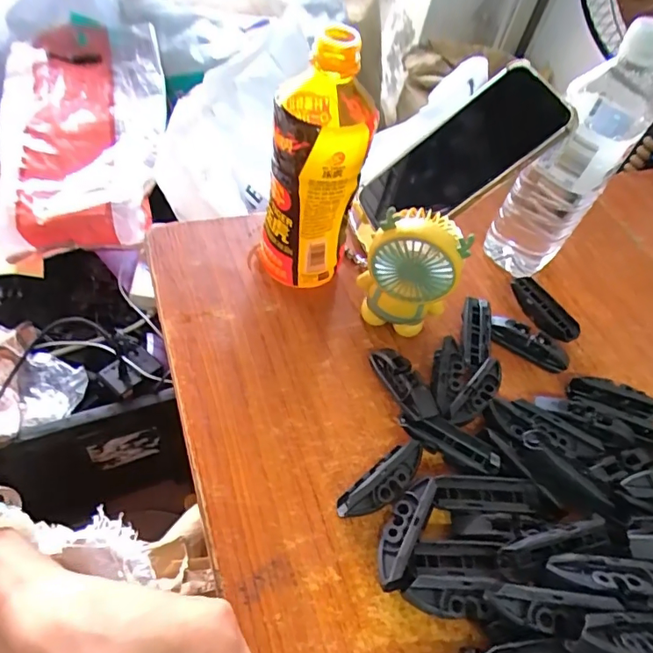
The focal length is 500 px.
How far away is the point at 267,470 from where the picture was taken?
32.8cm

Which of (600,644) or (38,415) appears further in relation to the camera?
(38,415)

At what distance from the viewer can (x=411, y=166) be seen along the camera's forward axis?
42.8 cm

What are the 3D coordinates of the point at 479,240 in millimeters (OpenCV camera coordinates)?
(153, -85, 496)

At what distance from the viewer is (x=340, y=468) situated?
335 mm

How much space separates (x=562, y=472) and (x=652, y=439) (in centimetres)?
11.1

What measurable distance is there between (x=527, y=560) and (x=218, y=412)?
215 millimetres

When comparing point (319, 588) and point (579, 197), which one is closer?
point (319, 588)

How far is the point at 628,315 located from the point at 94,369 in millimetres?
661

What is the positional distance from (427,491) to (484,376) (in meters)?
0.10

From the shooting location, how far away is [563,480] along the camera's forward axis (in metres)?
0.33

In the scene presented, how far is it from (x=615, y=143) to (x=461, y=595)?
0.33 metres

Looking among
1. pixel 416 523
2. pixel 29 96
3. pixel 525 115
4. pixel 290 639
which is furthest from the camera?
pixel 29 96

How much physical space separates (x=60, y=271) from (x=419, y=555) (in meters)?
0.74

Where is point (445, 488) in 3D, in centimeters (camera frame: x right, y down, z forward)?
(7.7, 10.5, 32.4)

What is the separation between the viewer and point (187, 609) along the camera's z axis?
0.659ft

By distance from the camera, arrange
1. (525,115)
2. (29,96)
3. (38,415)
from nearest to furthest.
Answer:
(525,115), (38,415), (29,96)

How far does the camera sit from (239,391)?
362 mm

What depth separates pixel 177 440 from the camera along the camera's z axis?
0.80 m

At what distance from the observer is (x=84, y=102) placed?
0.84m

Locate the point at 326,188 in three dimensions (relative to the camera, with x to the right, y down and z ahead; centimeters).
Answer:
(0.0, -9.7, 35.1)

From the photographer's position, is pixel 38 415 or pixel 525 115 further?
pixel 38 415

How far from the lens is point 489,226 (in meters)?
0.49
